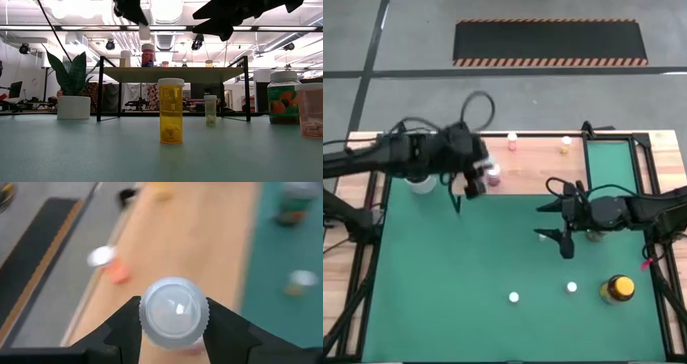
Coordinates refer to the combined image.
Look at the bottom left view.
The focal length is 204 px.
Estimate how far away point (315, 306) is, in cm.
34.4
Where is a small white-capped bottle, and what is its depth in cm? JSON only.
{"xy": [173, 312], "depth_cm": 8.6}
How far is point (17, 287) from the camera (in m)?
1.673
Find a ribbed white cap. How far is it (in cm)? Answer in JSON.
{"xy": [157, 320], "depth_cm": 8.6}
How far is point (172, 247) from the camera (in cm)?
29.5
